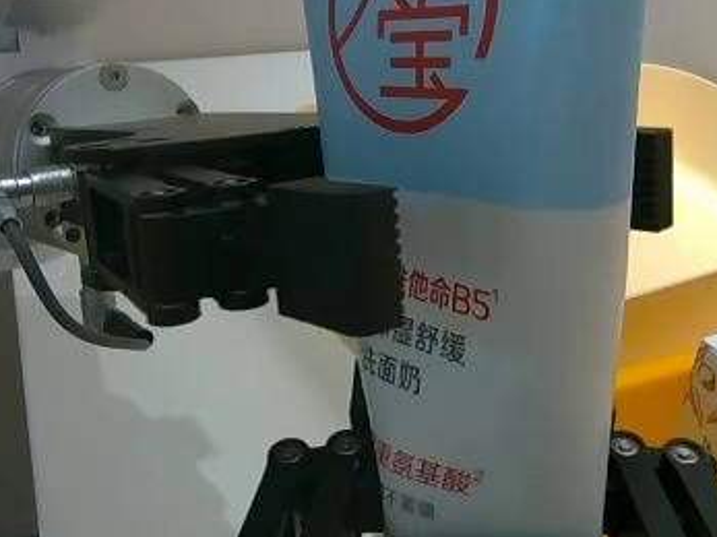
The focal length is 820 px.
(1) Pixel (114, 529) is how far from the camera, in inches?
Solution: 13.5 in
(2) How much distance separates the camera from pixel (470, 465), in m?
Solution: 0.133 m
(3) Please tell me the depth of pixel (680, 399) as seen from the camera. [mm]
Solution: 336 mm
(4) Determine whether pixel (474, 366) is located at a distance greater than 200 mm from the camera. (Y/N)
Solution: N
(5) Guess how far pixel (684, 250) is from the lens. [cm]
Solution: 53.6 cm
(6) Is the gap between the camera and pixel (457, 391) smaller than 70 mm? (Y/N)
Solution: N
